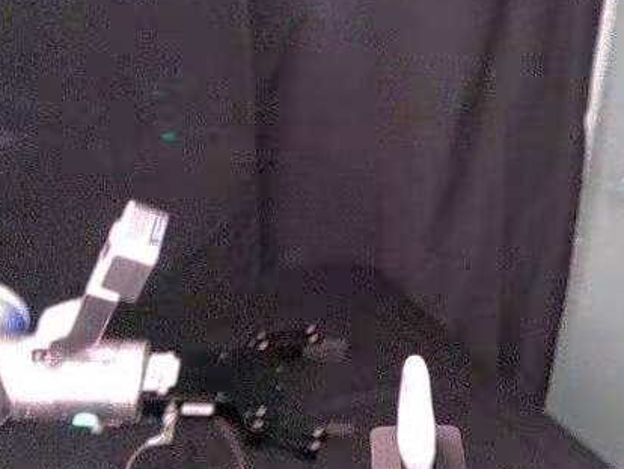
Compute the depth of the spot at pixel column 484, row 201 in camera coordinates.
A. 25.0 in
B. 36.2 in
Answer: B
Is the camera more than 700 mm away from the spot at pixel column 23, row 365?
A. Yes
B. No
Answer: B
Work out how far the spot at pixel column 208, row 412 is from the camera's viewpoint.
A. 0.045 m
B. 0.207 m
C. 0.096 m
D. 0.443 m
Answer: D
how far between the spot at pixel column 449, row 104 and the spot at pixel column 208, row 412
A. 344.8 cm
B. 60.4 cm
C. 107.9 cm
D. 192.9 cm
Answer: B
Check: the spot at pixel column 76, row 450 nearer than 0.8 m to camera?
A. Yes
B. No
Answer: A
